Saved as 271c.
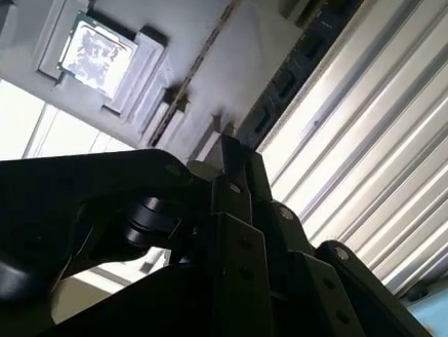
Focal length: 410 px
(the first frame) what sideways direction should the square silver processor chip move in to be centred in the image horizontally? right
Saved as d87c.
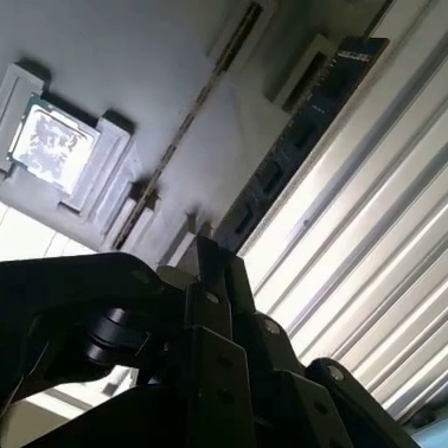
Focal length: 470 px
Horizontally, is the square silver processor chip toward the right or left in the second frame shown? left
